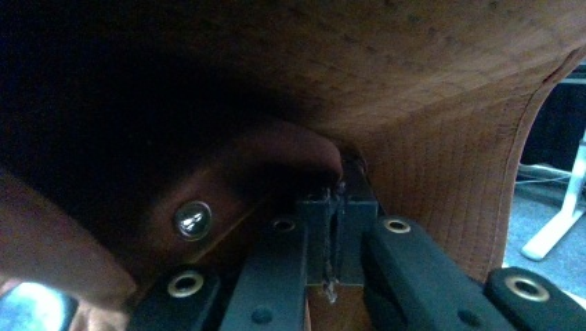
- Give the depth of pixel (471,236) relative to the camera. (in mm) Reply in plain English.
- Pixel (471,236) is at a depth of 117 millimeters.
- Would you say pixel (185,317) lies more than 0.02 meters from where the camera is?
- yep
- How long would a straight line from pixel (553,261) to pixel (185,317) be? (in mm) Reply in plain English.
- The Euclidean distance from pixel (553,261) to pixel (185,317) measures 1634 millimeters.
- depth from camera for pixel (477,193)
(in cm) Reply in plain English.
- The camera sees pixel (477,193) at a depth of 11.4 centimeters.
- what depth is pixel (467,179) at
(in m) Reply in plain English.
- Pixel (467,179) appears at a camera distance of 0.116 meters.
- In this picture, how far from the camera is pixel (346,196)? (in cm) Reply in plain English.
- Relative to the camera, pixel (346,196) sits at a depth of 8.4 centimeters.
